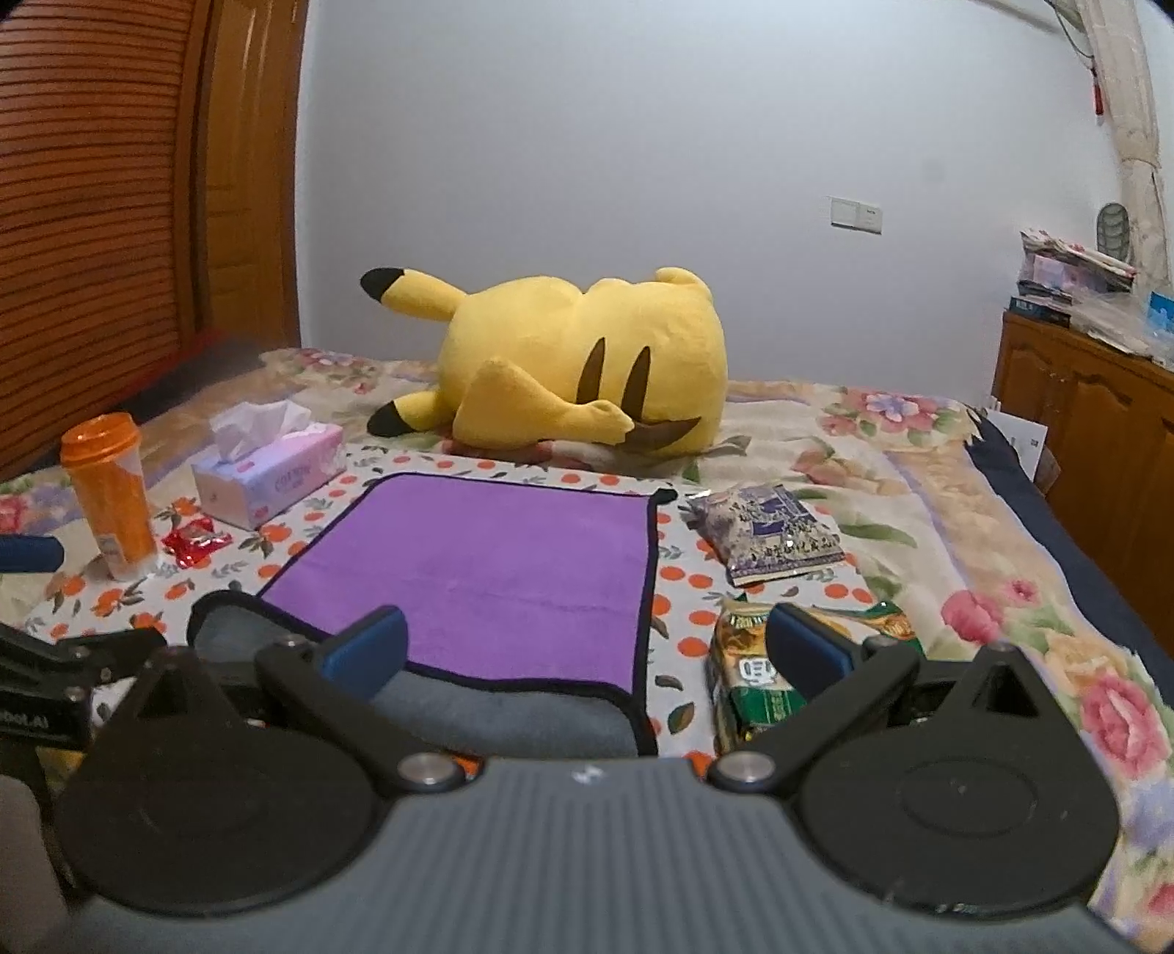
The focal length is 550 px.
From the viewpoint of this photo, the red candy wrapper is 39.8 centimeters away.
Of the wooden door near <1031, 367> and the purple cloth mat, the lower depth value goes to the purple cloth mat.
